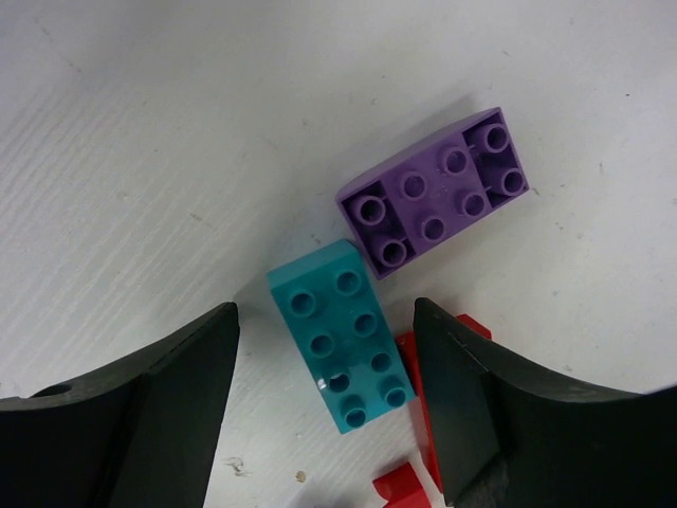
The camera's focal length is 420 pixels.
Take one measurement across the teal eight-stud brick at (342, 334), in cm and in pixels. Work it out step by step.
Actual size ≈ 6.4 cm
Opposite edges: (307, 256), (378, 415)
Apparent size = √((378 - 307)² + (415 - 256)²) = 174 px
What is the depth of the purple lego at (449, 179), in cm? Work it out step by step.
Actual size ≈ 6.2 cm
Opposite edges: (355, 236), (511, 142)
Apparent size = √((511 - 355)² + (236 - 142)²) = 182 px
Distance from the camera = focal length × actual size / apparent size = 420 × 6.2 / 182 = 14.3 cm
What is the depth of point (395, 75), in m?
0.145
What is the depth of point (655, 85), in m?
0.169
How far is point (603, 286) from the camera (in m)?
0.187
